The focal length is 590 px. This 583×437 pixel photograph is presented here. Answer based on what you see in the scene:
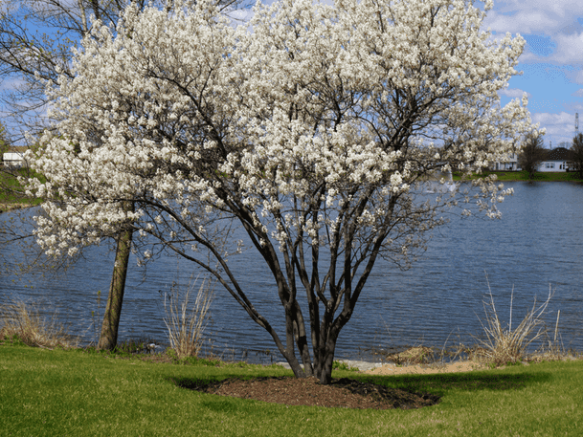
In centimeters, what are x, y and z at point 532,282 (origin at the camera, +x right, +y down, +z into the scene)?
(1212, 321, 3014)

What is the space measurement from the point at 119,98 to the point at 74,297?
55.5ft

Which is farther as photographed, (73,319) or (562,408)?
(73,319)

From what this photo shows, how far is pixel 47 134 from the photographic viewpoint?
1094 cm

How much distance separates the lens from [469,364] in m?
17.1

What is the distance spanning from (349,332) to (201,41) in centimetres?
1427

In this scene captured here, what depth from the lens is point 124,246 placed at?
16.3 m

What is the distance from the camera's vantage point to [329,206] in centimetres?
915

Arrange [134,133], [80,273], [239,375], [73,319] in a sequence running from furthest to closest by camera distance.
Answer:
[80,273] → [73,319] → [239,375] → [134,133]

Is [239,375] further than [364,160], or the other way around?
[239,375]

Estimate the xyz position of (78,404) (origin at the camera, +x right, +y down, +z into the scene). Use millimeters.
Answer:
(-3112, 2717, 8652)

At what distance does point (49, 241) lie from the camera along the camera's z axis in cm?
1031

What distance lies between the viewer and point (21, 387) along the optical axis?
9.21 metres

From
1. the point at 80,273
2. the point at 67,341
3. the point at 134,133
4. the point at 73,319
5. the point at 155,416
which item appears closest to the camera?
the point at 155,416

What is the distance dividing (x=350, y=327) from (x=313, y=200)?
45.3 feet

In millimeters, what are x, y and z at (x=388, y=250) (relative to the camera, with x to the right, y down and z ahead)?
(1789, 581, 11022)

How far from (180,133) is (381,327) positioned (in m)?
14.0

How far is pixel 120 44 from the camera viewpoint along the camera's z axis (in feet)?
35.1

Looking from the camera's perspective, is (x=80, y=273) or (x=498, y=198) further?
(x=80, y=273)

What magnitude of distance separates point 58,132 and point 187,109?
15.6 feet

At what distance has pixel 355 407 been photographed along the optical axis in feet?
33.6

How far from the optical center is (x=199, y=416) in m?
8.76

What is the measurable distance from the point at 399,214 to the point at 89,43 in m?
6.82
